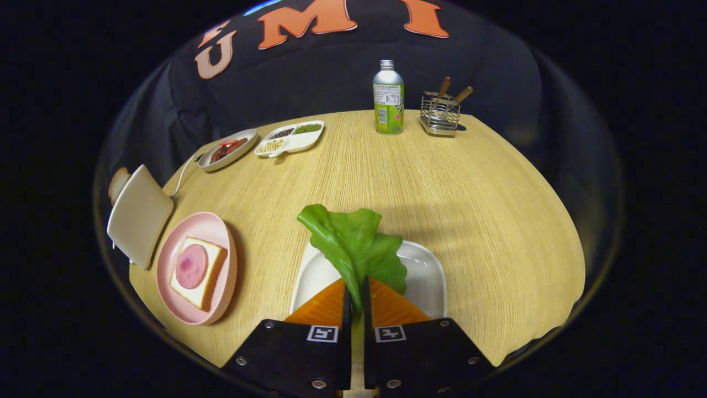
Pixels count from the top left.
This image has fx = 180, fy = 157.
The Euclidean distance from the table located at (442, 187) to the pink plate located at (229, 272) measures 0.303 m.
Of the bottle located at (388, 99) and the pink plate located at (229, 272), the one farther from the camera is the bottle.
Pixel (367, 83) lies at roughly 0.479 m from the camera.
